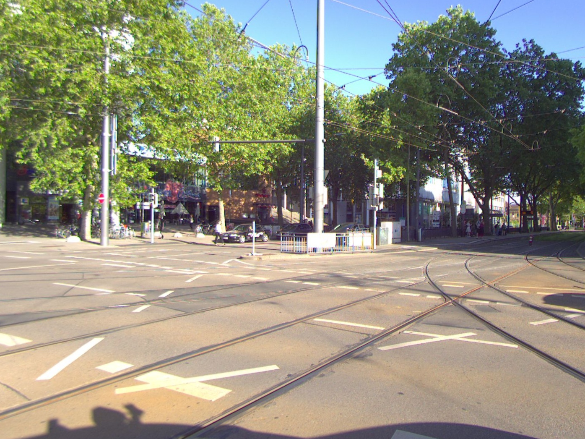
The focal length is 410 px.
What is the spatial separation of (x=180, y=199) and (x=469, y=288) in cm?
6268

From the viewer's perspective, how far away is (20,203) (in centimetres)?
4791

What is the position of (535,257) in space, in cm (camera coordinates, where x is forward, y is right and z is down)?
(1896, 1162, 175)

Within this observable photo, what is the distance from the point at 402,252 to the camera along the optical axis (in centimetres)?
2191

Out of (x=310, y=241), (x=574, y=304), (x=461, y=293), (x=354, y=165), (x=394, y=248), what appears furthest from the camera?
(x=354, y=165)

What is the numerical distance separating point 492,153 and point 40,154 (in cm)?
3822

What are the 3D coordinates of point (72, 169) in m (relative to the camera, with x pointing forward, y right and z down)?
(28.23, -14.41, -3.13)

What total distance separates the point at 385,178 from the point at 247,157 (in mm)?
15912

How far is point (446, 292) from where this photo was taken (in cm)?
933

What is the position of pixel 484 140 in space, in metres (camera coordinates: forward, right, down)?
(36.01, 17.28, -6.80)

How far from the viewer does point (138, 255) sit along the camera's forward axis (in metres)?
19.6

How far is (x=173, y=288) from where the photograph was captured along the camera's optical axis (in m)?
9.98

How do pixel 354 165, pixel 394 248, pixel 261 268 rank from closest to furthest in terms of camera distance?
pixel 261 268
pixel 394 248
pixel 354 165

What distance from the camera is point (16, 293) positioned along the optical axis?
9.16m

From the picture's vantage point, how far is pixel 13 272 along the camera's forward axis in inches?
508

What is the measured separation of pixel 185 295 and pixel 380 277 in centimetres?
548

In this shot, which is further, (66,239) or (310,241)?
(66,239)

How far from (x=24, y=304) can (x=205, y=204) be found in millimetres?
64803

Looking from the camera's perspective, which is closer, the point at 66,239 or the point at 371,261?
the point at 371,261

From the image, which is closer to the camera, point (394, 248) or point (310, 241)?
point (310, 241)

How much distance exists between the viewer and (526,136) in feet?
131

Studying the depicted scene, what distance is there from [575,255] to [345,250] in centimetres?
1130

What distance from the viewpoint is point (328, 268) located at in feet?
46.5
